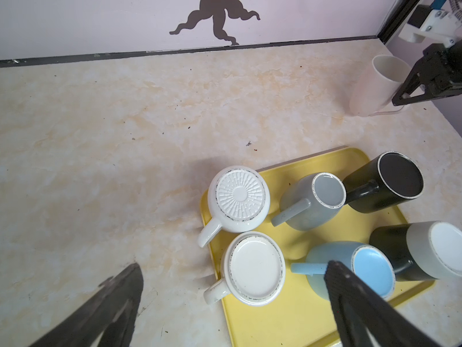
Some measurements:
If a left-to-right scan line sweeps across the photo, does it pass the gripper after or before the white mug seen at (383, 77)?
before
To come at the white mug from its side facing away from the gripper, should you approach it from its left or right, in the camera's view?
right
